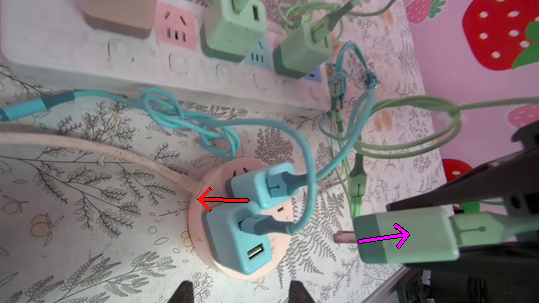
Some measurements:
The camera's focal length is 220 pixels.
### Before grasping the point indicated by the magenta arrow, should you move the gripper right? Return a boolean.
True

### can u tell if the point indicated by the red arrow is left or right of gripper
Left.

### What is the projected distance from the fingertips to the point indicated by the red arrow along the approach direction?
9.1 cm.

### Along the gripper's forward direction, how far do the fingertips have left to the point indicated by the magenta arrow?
3.0 cm.

